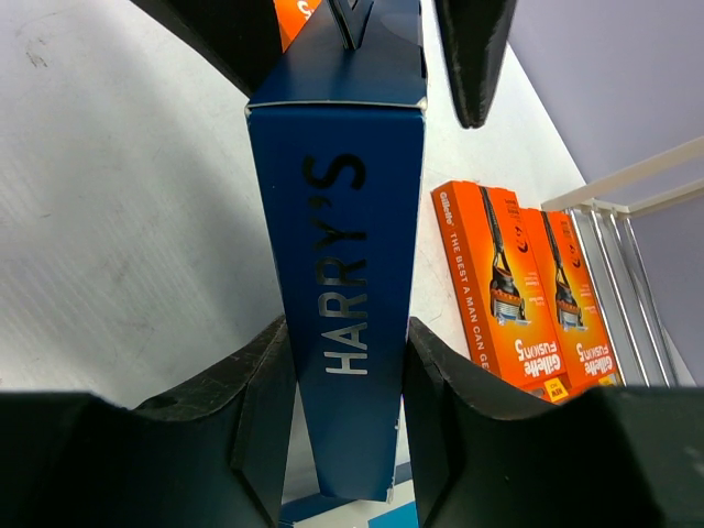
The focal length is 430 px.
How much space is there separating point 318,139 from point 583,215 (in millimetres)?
508

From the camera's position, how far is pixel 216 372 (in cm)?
9.2

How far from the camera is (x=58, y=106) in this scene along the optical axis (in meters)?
0.215

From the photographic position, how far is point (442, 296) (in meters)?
0.350

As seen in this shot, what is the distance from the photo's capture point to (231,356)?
0.102 meters

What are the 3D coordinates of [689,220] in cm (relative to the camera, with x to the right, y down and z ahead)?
(44.5, -5.5, 56.1)

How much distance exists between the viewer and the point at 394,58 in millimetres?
96

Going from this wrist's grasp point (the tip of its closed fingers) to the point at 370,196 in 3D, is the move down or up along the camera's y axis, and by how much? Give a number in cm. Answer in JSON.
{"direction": "up", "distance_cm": 3.2}

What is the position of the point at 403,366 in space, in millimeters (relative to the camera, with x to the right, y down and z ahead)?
(16, 31, 129)

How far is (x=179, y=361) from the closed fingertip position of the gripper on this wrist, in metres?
0.109

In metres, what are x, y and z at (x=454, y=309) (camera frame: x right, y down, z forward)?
(0.086, 0.039, 0.355)

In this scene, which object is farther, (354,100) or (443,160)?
(443,160)

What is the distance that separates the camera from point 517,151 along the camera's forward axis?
50.7 cm

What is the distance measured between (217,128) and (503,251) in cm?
25.3

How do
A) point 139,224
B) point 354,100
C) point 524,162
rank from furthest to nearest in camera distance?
point 524,162, point 139,224, point 354,100

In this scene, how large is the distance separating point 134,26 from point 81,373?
20.0 centimetres

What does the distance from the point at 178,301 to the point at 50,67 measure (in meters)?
0.136

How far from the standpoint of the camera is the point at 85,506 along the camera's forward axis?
39 millimetres

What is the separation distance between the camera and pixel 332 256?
0.100m

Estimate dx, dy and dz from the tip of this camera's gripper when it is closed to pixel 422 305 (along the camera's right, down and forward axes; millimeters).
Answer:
(59, 14, 184)

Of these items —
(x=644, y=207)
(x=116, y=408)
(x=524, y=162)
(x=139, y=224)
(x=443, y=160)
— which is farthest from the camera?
(x=644, y=207)

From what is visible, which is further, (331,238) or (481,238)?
(481,238)

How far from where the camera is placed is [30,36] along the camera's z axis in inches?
8.56

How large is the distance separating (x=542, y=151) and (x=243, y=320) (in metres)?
0.467

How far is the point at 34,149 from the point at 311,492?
22.3 cm

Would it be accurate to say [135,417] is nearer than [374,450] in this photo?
Yes

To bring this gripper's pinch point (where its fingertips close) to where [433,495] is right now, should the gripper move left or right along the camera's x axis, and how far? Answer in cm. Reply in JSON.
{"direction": "right", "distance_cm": 1.9}
